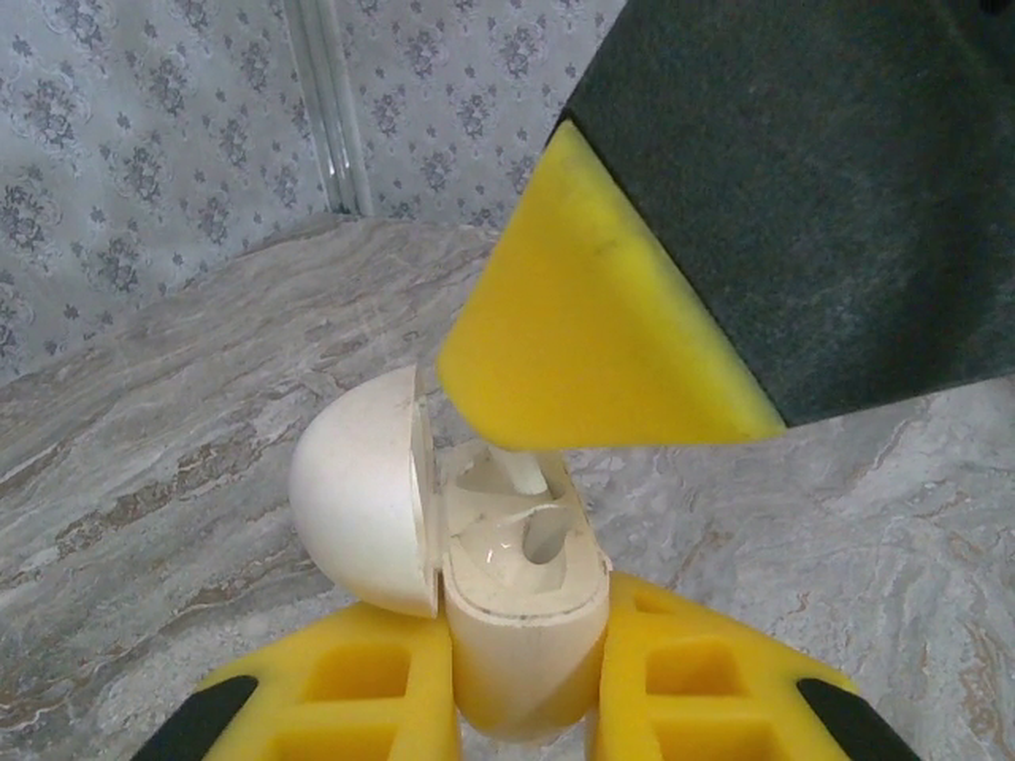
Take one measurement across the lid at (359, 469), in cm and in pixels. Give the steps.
Physical span ≈ 2.7 cm
Endpoints: (348, 392), (381, 607)
Apparent span = sqrt((381 - 348)^2 + (607 - 392)^2) = 218 px
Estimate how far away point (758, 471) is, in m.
0.34
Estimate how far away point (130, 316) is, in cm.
54.7
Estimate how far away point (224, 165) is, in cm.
64.8
